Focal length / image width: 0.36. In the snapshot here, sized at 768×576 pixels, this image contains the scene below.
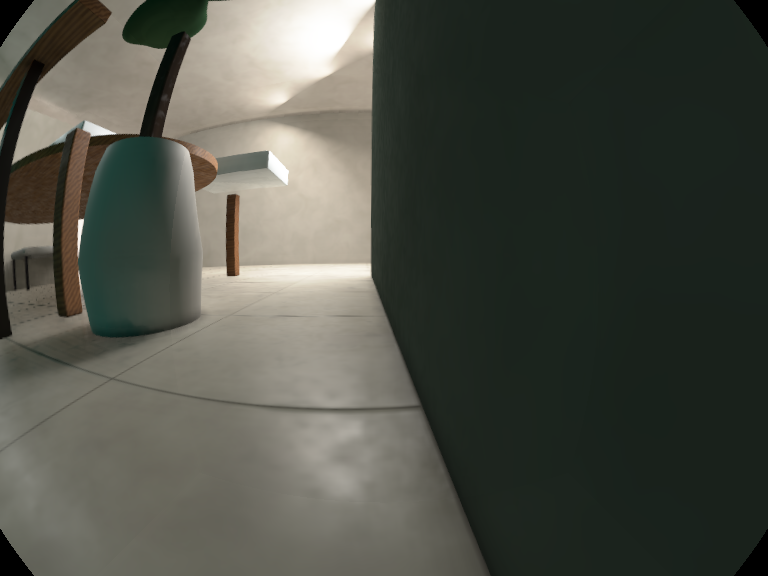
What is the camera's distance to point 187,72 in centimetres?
204.0

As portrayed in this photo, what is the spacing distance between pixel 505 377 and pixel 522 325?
0.028 m

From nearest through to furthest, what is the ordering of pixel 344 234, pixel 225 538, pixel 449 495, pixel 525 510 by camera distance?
pixel 525 510
pixel 225 538
pixel 449 495
pixel 344 234

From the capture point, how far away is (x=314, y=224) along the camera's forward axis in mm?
4157

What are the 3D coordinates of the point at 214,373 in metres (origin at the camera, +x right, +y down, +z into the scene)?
(-0.246, 0.124, 0.331)

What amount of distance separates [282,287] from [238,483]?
1233mm

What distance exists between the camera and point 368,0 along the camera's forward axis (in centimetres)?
152.0

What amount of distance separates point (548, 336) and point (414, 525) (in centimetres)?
14.6

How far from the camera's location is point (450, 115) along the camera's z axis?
0.168 meters

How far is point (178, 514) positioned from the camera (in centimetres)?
10.1

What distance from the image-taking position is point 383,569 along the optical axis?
93 mm

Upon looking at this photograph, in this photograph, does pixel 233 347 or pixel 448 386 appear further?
pixel 233 347

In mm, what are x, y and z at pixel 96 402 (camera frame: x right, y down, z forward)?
(-360, 144, 182)

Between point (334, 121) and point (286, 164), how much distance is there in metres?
1.086

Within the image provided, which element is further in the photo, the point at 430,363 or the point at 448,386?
the point at 430,363

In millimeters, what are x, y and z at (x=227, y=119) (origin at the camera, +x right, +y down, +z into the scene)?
(-2731, -2941, 3583)

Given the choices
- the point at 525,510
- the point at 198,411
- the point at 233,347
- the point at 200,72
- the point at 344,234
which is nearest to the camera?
the point at 525,510

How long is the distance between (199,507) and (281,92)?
14.687 feet

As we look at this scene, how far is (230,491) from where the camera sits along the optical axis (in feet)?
0.454

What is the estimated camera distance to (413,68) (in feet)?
0.901

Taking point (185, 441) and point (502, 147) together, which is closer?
point (502, 147)

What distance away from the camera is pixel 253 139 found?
3.863 m

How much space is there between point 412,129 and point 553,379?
33.1 centimetres
